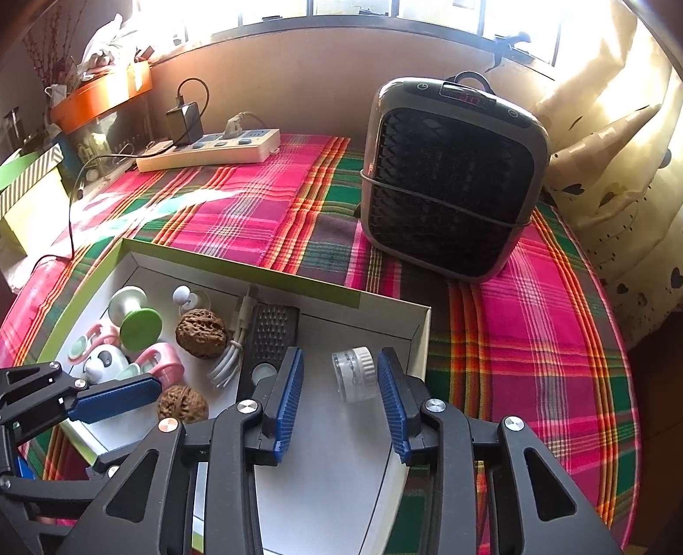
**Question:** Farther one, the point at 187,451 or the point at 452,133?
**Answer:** point at 452,133

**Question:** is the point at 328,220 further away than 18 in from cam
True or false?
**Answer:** false

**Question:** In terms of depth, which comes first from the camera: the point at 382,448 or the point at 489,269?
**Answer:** point at 382,448

